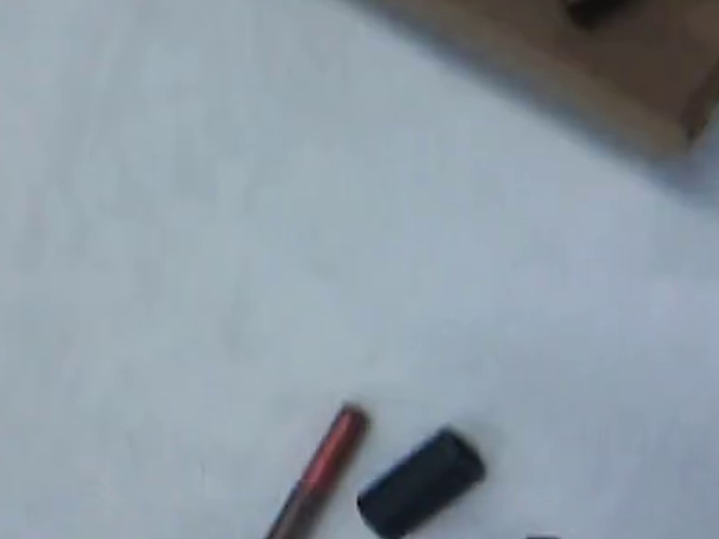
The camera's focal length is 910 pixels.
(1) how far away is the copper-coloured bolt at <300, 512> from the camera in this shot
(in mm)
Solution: 269 mm from the camera.
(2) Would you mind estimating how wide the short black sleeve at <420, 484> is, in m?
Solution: 0.018 m or so.
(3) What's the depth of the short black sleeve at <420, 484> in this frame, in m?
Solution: It's roughly 0.253 m from the lens.
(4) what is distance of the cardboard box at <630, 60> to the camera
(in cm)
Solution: Roughly 23.8 cm.
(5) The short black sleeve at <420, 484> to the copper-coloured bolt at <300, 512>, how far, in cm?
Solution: 3.9 cm or so.
